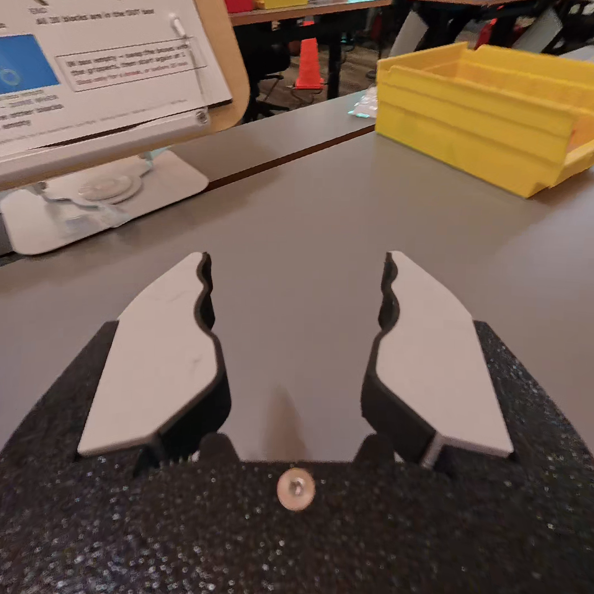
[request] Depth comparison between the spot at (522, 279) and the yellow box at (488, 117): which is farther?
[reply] yellow box at (488, 117)
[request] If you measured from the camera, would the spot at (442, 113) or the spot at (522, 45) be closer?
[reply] spot at (442, 113)
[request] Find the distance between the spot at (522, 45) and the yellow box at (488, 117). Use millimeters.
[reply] 4234
